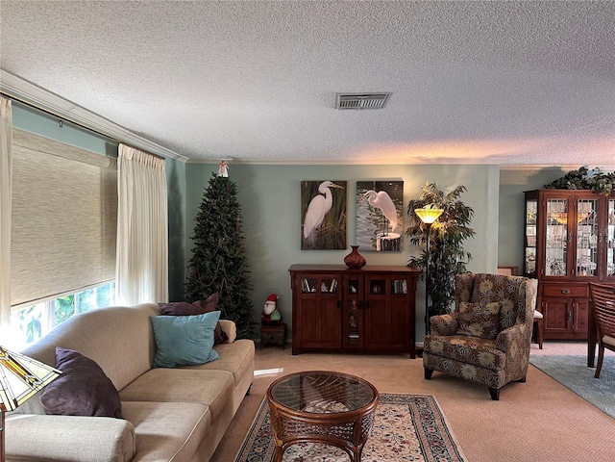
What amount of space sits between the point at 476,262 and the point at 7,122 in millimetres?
5011

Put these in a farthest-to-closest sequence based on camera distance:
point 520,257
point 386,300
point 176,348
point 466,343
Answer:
point 520,257 > point 386,300 > point 466,343 > point 176,348

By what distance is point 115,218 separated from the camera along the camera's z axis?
3.65m

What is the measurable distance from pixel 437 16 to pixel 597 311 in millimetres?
4013

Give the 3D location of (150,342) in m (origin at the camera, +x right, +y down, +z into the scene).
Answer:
(-1.23, 0.87, 3.21)

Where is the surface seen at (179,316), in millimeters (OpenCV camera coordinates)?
(-1081, 717, 3457)

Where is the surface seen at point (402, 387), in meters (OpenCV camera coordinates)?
(0.91, 1.50, 3.93)

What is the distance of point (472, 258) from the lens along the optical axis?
531 centimetres

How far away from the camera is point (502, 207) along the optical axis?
5902 millimetres

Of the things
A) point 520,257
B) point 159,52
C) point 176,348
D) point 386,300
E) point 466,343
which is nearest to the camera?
point 159,52

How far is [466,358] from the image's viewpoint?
379 cm

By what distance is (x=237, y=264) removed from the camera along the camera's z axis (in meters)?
4.91

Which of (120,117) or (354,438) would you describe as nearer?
(354,438)

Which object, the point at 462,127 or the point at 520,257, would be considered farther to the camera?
the point at 520,257

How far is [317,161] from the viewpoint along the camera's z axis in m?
5.30

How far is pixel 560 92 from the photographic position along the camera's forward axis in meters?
2.51

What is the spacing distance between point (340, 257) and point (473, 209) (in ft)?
5.93

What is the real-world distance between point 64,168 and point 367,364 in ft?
11.5

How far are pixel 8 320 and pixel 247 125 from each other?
214 centimetres

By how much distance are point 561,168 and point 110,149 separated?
228 inches

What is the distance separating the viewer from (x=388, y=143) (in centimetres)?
415

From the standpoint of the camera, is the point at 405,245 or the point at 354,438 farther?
the point at 405,245

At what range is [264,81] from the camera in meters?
2.35
